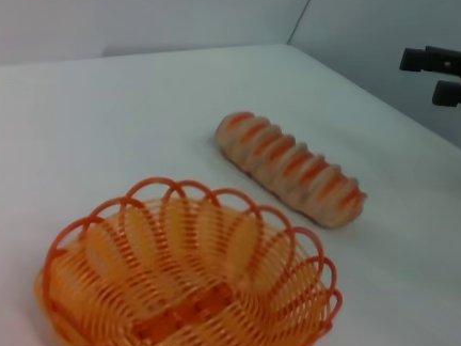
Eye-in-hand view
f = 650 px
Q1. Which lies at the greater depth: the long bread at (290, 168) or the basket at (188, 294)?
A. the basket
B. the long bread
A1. B

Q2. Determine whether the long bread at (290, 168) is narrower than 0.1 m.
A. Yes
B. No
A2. A

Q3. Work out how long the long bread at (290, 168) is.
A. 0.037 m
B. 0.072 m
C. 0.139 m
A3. C

